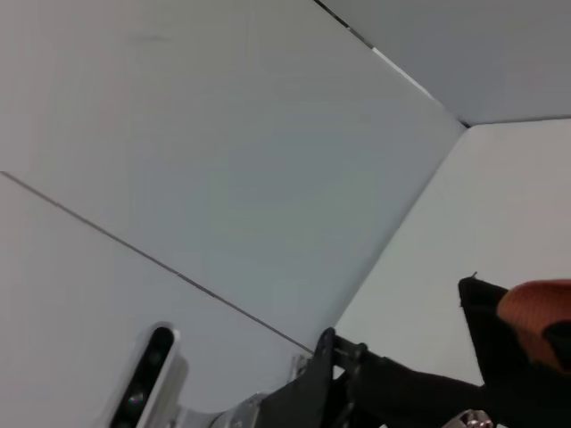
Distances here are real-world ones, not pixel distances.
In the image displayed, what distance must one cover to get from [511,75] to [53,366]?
0.66 meters

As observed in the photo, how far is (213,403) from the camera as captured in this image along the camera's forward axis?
0.77 m

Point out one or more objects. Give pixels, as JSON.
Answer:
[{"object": "strap", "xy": [535, 313]}]

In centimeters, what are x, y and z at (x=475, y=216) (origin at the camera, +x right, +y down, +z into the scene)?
(21.9, 0.1, 64.8)

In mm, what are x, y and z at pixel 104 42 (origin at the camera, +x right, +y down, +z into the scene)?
(-226, -209, 659)

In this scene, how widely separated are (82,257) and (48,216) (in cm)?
6.5

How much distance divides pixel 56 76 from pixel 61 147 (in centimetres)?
8.5

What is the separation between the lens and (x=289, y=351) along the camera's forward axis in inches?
30.92

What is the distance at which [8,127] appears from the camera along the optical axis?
0.65 meters

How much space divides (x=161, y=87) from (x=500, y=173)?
0.43m

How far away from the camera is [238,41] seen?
69.8 cm

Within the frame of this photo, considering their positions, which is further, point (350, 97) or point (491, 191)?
point (350, 97)

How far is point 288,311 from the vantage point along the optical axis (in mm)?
775

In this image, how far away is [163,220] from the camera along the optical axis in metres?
0.71

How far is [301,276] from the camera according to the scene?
2.536 feet

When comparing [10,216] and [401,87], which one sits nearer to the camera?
[10,216]

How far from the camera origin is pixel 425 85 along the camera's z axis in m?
0.75
